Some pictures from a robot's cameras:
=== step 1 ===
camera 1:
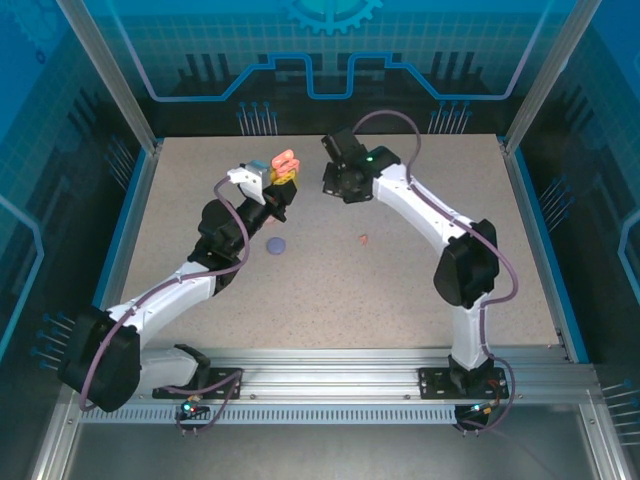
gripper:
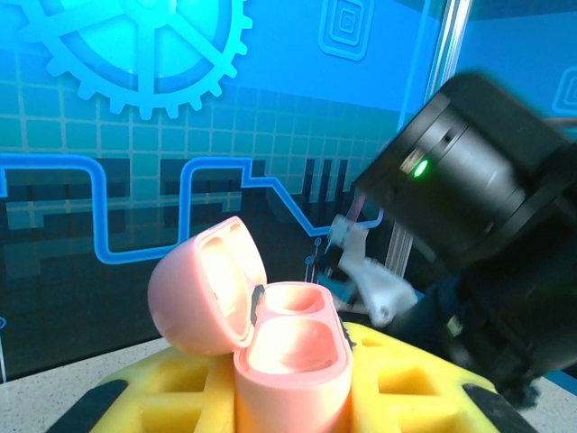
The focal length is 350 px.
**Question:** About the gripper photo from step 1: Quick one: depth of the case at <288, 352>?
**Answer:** roughly 7.0 cm

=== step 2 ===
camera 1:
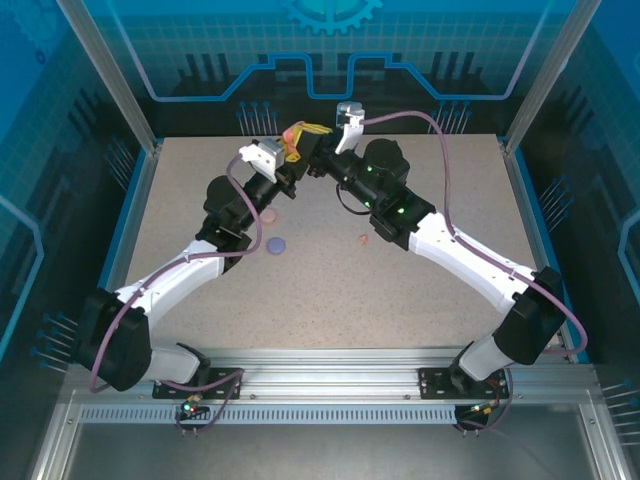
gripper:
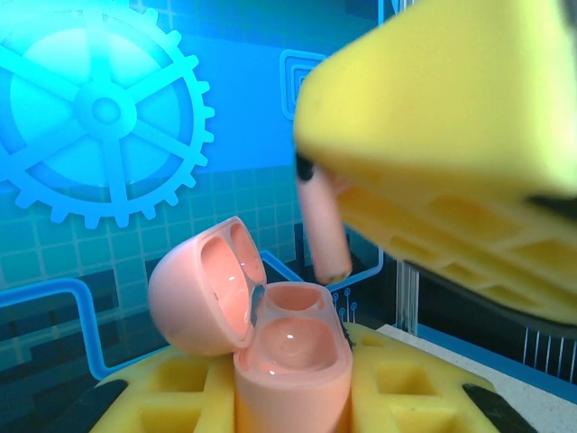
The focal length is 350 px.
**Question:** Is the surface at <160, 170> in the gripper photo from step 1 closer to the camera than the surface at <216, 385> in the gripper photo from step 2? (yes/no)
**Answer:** no

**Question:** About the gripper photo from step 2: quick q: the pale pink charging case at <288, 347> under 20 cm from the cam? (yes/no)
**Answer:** yes

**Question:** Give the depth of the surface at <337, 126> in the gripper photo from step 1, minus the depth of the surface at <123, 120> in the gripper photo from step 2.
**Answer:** 21.8 cm

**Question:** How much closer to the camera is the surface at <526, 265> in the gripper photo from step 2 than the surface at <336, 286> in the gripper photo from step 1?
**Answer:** 18.5 cm

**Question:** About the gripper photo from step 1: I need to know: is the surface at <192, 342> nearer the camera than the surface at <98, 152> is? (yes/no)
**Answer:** yes

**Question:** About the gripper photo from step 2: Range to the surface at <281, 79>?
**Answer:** roughly 58.3 cm

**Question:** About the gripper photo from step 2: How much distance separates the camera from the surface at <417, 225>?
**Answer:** roughly 6.2 cm

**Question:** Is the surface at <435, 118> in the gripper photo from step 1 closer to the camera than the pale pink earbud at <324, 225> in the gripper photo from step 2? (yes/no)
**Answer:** no

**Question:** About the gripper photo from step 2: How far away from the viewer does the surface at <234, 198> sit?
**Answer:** roughly 55.3 cm

